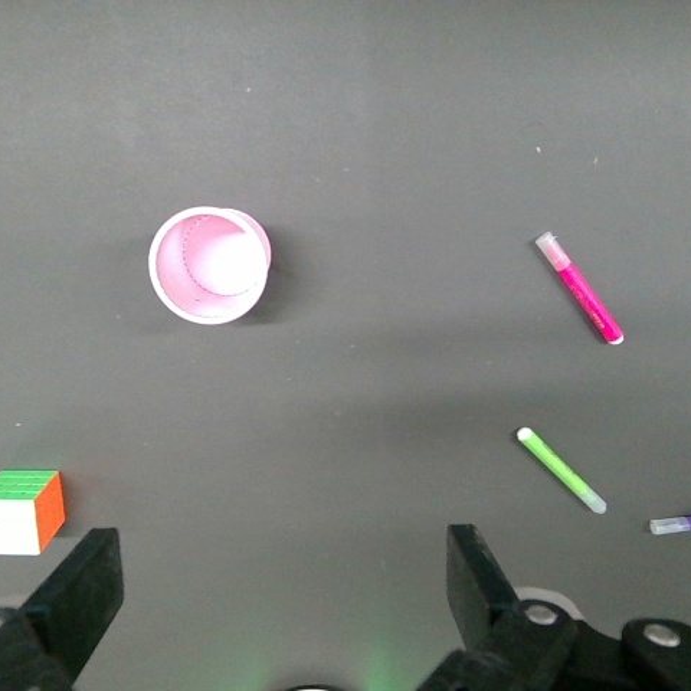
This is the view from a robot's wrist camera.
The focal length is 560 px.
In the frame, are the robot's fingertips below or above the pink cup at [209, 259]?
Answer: Below.
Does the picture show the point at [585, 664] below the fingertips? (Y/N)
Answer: Y.
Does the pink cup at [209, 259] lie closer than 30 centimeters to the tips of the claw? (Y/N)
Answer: N.
